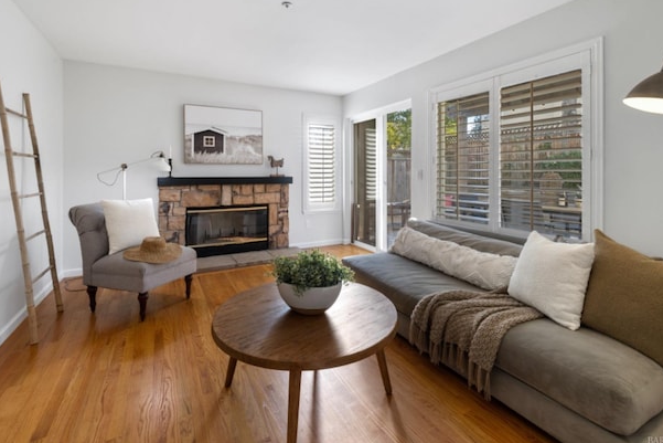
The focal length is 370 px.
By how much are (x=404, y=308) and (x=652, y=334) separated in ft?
4.13

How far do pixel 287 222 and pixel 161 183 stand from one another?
70.6 inches

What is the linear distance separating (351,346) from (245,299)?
2.52 feet

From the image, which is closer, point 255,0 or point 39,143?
point 255,0

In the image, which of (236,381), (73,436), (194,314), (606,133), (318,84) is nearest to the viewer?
(73,436)

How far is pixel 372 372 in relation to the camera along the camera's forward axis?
2177 mm

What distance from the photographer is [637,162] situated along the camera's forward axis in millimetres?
2371

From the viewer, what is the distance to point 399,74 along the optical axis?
14.9 feet

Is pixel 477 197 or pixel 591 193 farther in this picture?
pixel 477 197

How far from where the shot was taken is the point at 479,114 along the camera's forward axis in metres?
3.44

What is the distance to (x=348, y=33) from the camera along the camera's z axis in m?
3.33

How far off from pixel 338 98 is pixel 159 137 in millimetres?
2733

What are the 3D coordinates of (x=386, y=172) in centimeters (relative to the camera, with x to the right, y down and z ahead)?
(78, -68, 517)

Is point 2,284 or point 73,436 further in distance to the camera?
point 2,284

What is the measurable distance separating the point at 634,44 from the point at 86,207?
4.29 m

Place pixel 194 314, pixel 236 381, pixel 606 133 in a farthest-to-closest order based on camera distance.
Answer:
1. pixel 194 314
2. pixel 606 133
3. pixel 236 381

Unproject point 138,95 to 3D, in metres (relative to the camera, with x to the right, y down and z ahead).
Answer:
(-2.36, -1.54, 4.49)

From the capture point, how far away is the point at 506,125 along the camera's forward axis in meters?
3.18

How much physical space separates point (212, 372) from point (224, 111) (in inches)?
147

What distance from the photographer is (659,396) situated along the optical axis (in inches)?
56.5

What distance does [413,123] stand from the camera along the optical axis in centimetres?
429

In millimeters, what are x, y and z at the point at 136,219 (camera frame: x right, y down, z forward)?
(-1770, -20, 3335)

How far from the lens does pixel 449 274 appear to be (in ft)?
9.09
